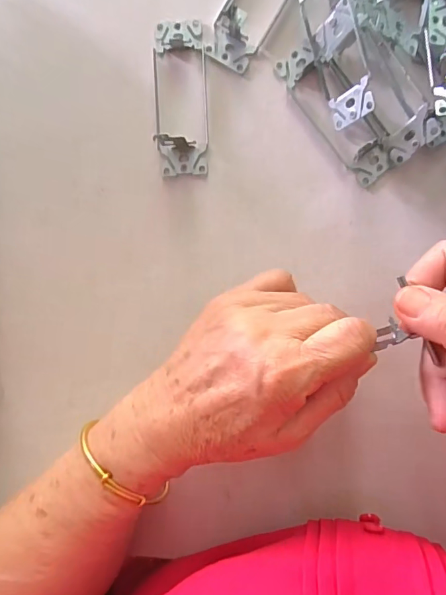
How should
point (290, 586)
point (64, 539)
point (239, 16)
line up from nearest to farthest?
point (290, 586)
point (64, 539)
point (239, 16)

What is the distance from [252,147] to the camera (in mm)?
309

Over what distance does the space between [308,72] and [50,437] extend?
32.5cm

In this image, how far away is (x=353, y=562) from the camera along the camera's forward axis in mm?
216

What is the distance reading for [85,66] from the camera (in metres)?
0.33

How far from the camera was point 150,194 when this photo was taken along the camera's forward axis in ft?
1.05

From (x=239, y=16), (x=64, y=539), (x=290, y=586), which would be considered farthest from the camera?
(x=239, y=16)

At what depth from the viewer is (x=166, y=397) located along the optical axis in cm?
23.8

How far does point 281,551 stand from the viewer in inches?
8.81

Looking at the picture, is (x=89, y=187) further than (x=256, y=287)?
Yes

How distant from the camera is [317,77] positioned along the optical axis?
30.3 cm

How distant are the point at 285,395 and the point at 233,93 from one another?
0.22 m

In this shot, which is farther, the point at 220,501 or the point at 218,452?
the point at 220,501

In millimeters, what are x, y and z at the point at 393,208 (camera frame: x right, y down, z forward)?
(119, -61, 297)

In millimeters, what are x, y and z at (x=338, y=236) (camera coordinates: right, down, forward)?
(82, -42, 302)

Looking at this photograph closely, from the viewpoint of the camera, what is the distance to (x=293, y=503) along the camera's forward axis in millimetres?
302

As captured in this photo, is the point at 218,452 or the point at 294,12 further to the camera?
the point at 294,12

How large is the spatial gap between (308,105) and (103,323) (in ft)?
0.70

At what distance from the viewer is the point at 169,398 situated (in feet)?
0.78

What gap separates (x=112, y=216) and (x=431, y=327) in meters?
0.23

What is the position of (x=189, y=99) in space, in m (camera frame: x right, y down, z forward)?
(-0.023, -0.139, 0.315)

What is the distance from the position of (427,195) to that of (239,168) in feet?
0.43

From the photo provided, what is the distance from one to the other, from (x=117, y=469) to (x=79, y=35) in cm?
30.2
